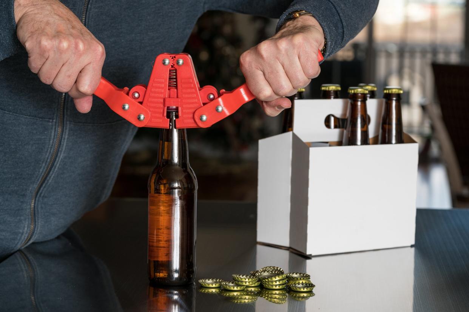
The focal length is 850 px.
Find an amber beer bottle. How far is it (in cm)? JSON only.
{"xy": [172, 211], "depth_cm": 101.4}
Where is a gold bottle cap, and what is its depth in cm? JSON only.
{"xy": [268, 274], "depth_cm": 108.9}
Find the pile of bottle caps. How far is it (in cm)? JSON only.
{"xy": [261, 286], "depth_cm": 104.4}
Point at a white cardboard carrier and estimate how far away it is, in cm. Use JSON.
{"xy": [335, 186], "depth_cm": 118.3}
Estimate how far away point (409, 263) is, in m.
1.164
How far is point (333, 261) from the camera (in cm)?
116.5
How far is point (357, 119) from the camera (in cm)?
124.5
